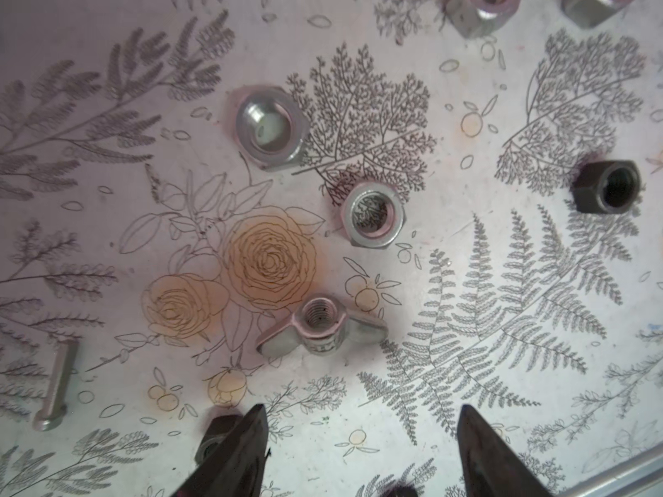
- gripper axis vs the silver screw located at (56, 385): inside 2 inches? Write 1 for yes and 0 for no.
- 0
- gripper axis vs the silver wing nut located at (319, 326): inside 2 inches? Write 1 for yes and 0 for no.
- 1
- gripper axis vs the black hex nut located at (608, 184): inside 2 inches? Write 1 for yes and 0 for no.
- 0
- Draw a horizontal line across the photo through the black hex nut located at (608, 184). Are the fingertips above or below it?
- below
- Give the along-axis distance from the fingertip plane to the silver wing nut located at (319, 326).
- 2.6 centimeters
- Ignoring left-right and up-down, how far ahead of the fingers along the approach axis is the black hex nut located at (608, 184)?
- 5.7 centimeters
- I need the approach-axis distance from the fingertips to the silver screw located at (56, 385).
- 1.6 centimeters
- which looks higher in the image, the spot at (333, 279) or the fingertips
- the spot at (333, 279)
